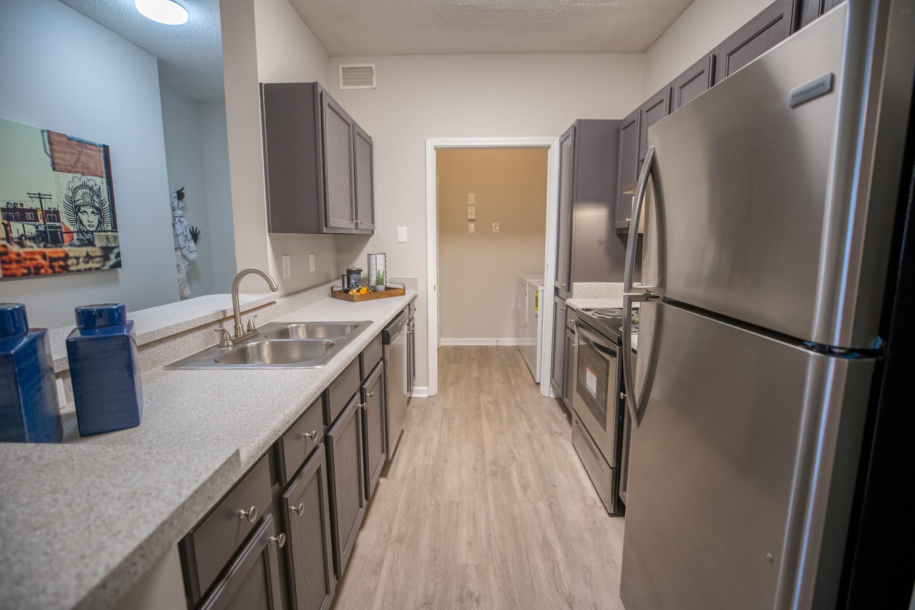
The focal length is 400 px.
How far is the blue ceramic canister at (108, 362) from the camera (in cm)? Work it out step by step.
Edges: (96, 304), (112, 430)
True span ≈ 24.9 cm
Span in pixels = √((112 - 96)² + (430 - 304)²) = 127 px
Distance = focal length × true span / span in pixels = 400 × 24.9 / 127 = 78.4 cm
